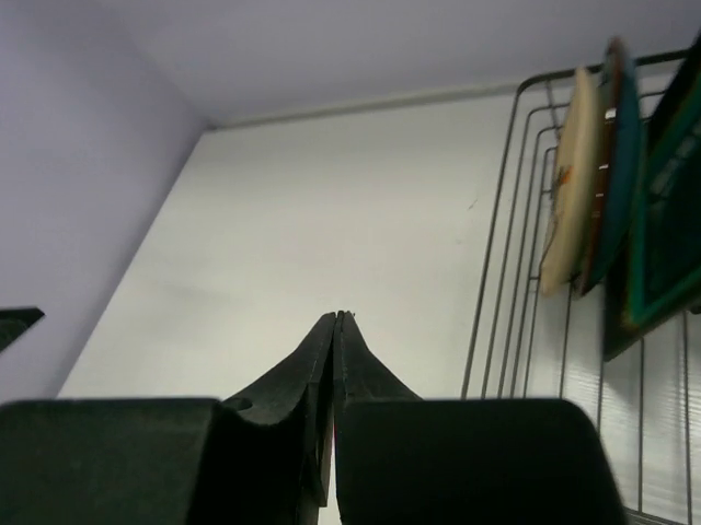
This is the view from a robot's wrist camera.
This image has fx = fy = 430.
[request] which of the surface at (302, 202) and the surface at (484, 231) does the camera see from farther away
Options: the surface at (302, 202) | the surface at (484, 231)
[reply] the surface at (302, 202)
[request] Estimate depth: the surface at (323, 280).
Options: 23 inches | 72 inches | 41 inches
[reply] 23 inches
[request] Depth reading at the surface at (506, 76)?
Options: 12 inches | 25 inches
[reply] 25 inches
[request] How far is the surface at (302, 202) located from the surface at (323, 280)?
Options: 7 inches | 4 inches
[reply] 7 inches
[request] So how far is the surface at (506, 76) from the surface at (484, 231)?
Options: 8 inches | 11 inches | 4 inches | 5 inches
[reply] 11 inches
[request] Distance, the surface at (364, 188) to the surface at (604, 33)?
Options: 14 inches | 8 inches | 25 inches
[reply] 14 inches
[request] distance from camera to the surface at (604, 33)?
Options: 21 inches | 38 inches
[reply] 21 inches
